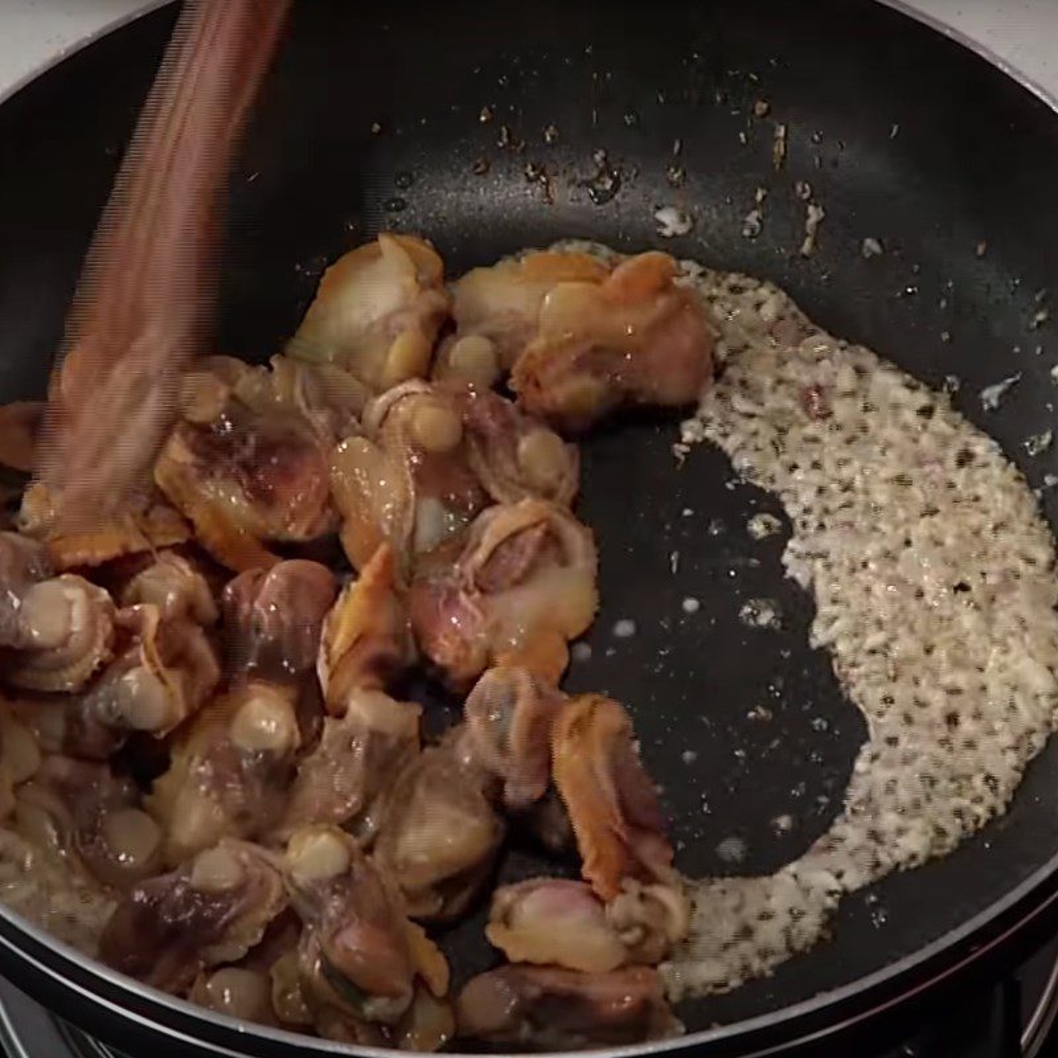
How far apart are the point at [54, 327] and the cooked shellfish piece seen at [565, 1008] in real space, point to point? 0.238 m
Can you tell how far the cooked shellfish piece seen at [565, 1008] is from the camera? 0.526 m
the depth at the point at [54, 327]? 0.638 m
